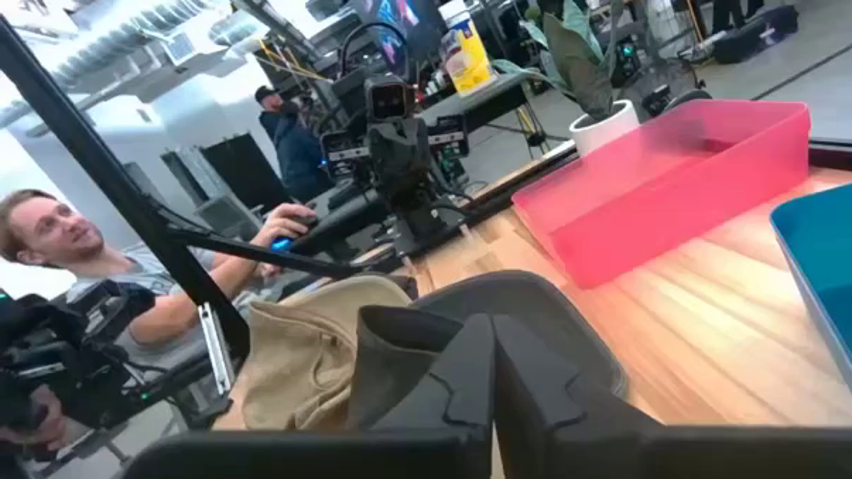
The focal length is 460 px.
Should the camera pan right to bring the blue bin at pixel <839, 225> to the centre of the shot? yes
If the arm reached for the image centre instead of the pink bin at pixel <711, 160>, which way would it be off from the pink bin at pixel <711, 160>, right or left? left
